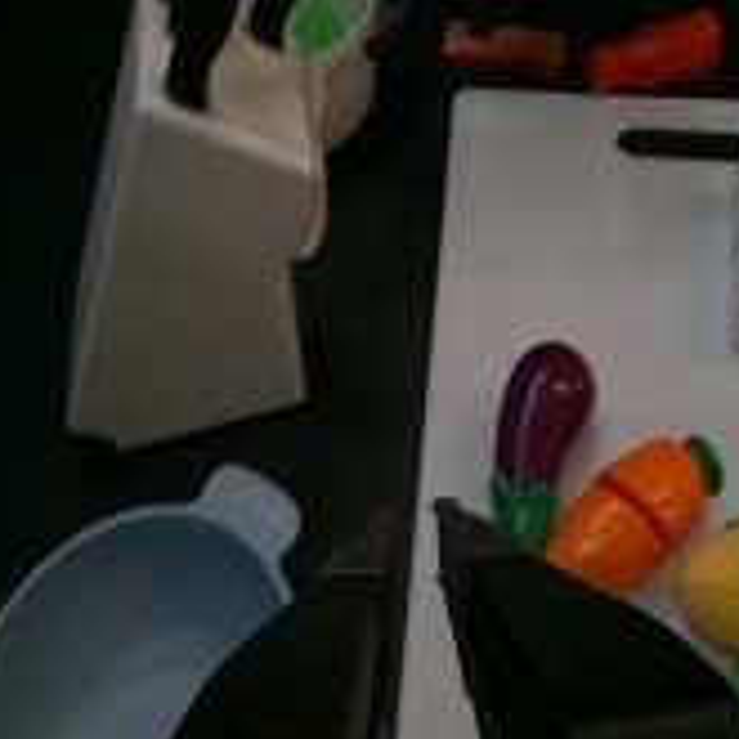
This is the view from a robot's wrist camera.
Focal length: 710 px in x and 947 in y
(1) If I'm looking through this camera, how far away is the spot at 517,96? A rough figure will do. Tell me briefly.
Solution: 16 inches, roughly.
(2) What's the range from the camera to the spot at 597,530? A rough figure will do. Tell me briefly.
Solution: The camera is 10 inches from the spot at 597,530.
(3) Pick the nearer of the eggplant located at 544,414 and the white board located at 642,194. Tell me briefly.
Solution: The eggplant is nearer.
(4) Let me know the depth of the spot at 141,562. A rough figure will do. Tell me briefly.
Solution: The camera is 10 inches from the spot at 141,562.
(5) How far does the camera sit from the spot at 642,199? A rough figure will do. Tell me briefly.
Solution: Roughly 14 inches.
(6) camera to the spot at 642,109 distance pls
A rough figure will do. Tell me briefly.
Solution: Estimated at 15 inches.
